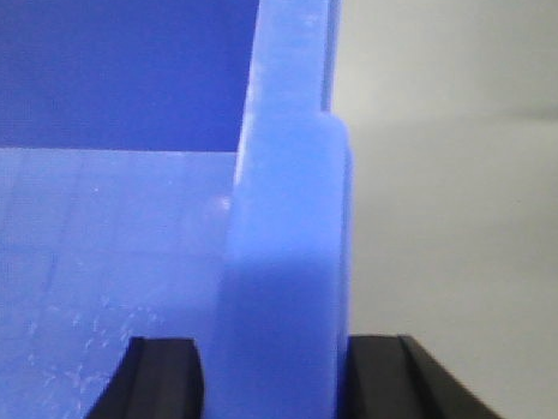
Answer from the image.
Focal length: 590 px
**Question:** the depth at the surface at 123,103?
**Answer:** 279 mm.

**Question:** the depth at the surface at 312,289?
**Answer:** 109 mm.

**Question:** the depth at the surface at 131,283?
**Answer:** 286 mm.

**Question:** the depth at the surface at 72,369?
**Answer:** 267 mm.

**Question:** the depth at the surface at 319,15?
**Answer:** 138 mm.

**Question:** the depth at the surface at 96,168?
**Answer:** 311 mm.

